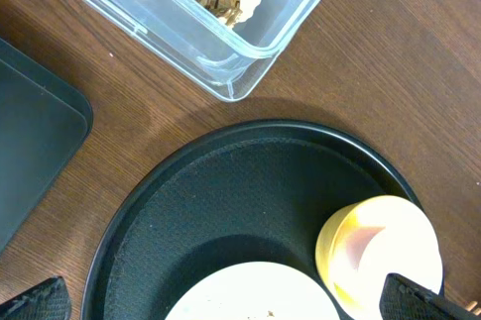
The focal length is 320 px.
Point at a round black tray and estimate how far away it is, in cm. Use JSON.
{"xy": [234, 202], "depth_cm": 30.9}
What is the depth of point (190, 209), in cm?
29.8
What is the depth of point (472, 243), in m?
0.39
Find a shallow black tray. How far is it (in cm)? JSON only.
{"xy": [1, 119], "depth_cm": 26.0}
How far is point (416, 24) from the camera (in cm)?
37.9
